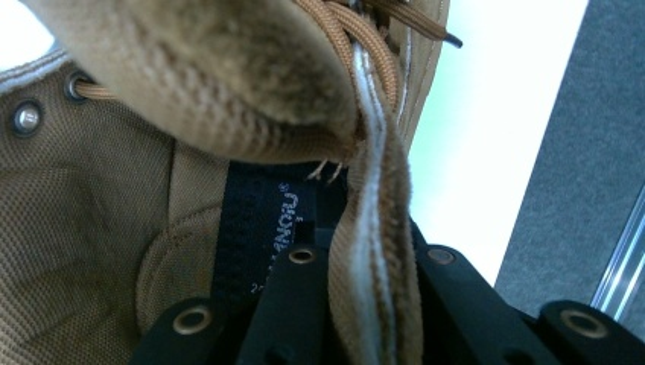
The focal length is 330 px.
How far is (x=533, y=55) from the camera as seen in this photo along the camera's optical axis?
251 mm

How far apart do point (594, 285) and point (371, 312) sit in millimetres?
1225

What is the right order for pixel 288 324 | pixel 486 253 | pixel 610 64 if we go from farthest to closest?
pixel 610 64
pixel 486 253
pixel 288 324

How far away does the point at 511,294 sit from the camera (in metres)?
0.982

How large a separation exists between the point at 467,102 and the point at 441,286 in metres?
0.232

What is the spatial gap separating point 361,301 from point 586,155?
3.550 feet

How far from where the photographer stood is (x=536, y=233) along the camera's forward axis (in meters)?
0.940

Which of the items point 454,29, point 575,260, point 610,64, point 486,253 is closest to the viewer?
point 454,29

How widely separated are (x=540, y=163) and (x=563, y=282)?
368 mm

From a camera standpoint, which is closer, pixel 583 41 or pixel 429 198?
pixel 429 198

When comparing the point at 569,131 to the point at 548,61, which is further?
the point at 569,131

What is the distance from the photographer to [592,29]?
2.672ft

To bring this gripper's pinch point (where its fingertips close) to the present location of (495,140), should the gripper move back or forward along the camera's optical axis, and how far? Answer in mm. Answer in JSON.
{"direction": "forward", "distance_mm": 151}

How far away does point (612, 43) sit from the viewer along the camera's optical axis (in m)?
0.813

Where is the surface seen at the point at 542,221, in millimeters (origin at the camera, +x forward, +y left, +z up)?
(932, -625, -111)

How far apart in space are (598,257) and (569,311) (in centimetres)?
117.1

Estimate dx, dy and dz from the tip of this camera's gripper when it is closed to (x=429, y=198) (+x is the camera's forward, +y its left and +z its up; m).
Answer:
(0.166, -0.082, -0.007)

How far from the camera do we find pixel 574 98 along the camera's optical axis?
85.2 centimetres

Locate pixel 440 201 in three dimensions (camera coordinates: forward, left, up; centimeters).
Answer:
(27.8, -10.0, -1.6)

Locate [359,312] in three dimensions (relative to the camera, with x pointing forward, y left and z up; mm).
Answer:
(62, -7, -25)

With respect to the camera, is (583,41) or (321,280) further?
(583,41)

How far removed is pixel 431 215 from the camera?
281mm

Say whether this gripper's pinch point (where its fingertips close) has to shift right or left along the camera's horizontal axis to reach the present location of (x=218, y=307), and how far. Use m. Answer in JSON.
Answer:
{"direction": "left", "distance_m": 0.028}

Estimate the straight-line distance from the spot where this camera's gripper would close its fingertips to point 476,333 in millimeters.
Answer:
65

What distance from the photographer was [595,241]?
93.1 cm

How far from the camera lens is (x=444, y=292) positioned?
6.3cm

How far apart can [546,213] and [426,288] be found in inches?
41.61
